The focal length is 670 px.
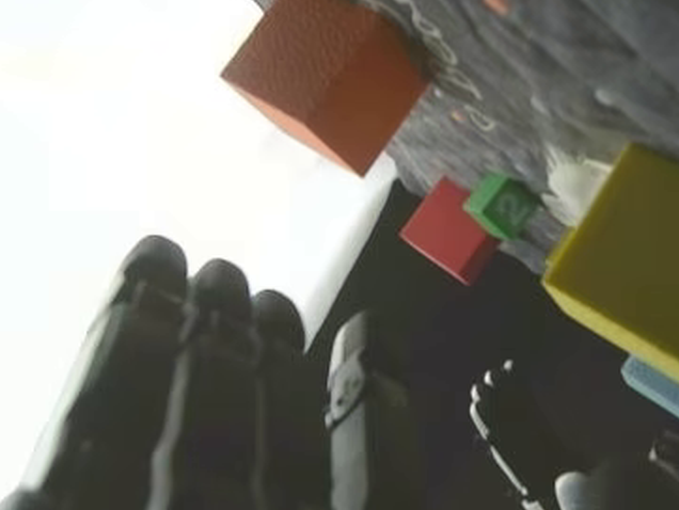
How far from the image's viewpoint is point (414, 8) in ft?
0.64

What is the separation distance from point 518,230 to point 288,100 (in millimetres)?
130

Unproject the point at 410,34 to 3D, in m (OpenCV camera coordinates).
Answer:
(0.024, -0.074, 0.219)

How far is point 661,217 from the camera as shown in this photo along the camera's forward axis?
0.17m

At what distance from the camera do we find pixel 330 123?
23.2cm

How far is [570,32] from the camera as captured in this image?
0.14 m

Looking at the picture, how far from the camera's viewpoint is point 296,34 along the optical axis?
23.2 cm

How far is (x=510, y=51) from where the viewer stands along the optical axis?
0.17m

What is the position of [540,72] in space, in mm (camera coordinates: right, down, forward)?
(54, -49, 172)

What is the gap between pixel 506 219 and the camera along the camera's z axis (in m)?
0.30

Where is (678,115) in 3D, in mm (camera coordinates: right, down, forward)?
(79, -33, 144)

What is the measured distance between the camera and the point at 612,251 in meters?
0.17

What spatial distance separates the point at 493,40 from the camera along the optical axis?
17.6 centimetres
